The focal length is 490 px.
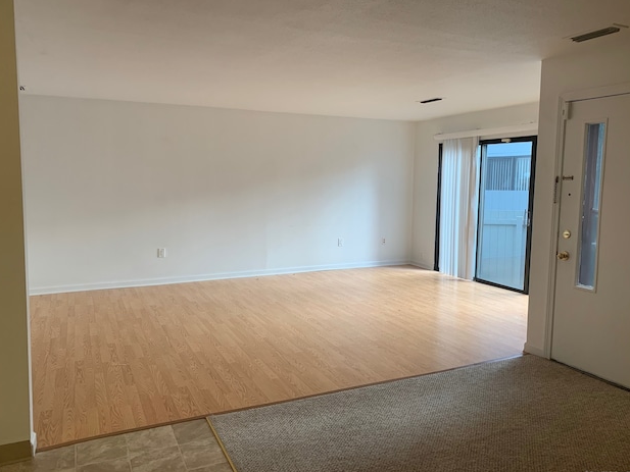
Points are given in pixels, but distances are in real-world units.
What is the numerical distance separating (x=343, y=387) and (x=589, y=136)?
2.49 meters

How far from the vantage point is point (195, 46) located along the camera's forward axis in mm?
3447

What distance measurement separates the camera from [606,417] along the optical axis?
9.59 feet

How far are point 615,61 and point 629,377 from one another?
6.96 ft

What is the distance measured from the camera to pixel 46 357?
12.5 ft

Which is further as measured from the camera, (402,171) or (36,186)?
(402,171)

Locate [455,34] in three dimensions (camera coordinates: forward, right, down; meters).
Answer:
(3.12, 0.90, -1.30)

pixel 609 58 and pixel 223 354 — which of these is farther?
pixel 223 354

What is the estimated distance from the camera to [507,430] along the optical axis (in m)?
2.77

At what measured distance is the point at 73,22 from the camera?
2992 millimetres

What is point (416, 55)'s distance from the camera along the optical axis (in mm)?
3664

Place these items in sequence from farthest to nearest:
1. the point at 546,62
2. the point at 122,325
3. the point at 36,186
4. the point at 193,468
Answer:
the point at 36,186 → the point at 122,325 → the point at 546,62 → the point at 193,468

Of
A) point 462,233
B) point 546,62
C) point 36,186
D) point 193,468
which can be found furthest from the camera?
point 462,233

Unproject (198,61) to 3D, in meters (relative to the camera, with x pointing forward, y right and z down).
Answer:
(3.90, -0.93, -1.40)

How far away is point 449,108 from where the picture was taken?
6419 mm

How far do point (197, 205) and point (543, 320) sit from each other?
14.7 feet

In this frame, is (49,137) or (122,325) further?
(49,137)

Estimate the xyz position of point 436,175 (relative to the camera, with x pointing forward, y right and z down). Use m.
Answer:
(7.55, 1.88, -0.93)

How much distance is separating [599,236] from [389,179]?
463cm

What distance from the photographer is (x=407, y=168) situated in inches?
316

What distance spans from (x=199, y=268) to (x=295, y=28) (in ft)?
14.1

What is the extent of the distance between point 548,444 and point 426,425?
0.64 metres

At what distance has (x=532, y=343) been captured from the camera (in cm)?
398
